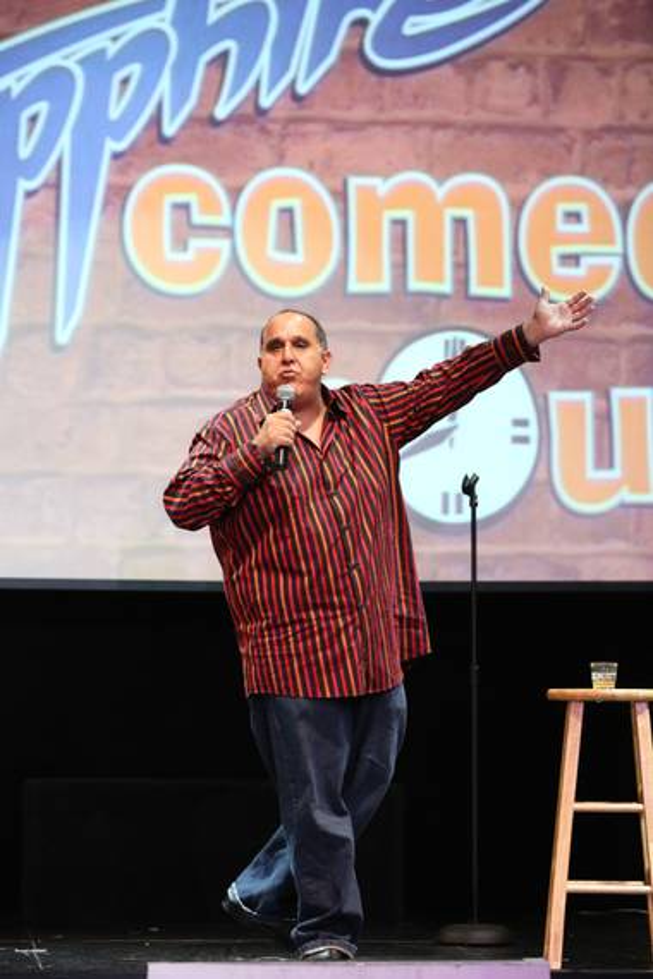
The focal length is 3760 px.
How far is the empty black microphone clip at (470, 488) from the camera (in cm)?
868.0
